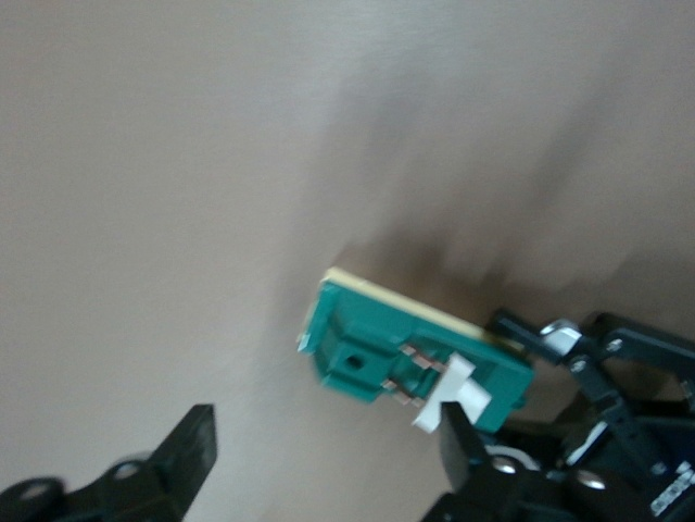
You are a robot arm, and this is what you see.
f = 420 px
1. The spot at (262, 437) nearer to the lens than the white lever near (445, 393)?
No.
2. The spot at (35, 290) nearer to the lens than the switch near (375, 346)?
No.
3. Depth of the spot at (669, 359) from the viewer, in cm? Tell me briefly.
The estimated depth of the spot at (669, 359) from the camera is 18.5cm.
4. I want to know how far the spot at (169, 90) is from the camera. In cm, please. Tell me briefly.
The distance from the camera to the spot at (169, 90) is 21.2cm.
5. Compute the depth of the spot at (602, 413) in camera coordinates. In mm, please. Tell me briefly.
Seen from the camera, the spot at (602, 413) lies at a depth of 196mm.
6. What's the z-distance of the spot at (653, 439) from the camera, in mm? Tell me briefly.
Measured from the camera, the spot at (653, 439) is 193mm away.
